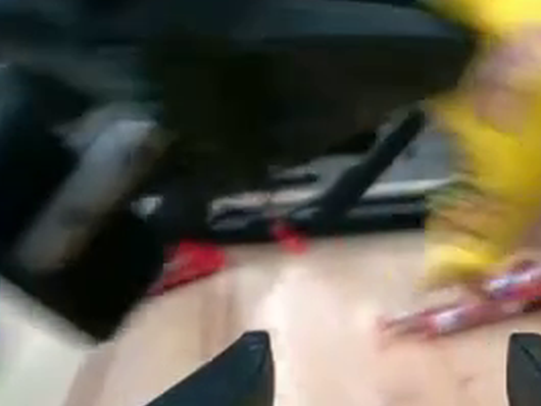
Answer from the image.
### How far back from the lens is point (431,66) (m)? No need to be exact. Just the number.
0.14

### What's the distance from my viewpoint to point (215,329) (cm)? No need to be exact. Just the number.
45

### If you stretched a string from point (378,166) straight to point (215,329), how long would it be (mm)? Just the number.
240

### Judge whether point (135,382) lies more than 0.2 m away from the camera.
Yep.

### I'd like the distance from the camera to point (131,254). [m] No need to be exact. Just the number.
0.18

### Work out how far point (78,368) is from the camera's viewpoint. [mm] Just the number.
412

